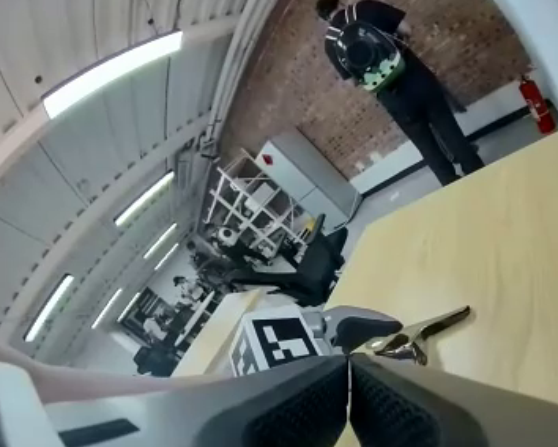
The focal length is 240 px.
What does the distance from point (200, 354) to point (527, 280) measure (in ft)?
4.866

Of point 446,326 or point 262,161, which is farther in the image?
point 262,161

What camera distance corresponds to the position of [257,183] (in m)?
4.524

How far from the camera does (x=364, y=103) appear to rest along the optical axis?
2484 mm

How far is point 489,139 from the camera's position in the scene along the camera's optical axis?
167.4 centimetres

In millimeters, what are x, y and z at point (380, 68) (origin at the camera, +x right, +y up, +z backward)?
(552, 949, -1205)

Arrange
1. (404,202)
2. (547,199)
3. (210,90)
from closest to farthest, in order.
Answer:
(547,199) < (404,202) < (210,90)

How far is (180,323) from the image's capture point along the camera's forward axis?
4.660 m

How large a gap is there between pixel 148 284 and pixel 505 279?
6.409 meters

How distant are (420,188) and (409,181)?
14.46 inches

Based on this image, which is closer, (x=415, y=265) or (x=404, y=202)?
(x=415, y=265)

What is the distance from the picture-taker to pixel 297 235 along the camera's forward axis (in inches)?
170.14

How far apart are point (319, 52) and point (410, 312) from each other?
2944 millimetres

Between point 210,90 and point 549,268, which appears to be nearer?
point 549,268

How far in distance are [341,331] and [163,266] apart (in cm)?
623.1

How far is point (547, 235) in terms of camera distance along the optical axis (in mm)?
173

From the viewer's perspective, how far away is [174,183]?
5135mm

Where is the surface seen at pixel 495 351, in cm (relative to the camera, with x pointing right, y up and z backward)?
(21.3, -13.5, -15.8)

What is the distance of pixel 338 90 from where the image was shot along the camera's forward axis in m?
2.584

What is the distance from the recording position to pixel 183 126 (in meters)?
3.971

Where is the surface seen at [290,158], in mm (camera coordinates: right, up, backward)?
(136, 864, -3146)

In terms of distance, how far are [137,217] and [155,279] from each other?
5.000 feet

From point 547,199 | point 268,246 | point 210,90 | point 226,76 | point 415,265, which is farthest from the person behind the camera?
point 268,246
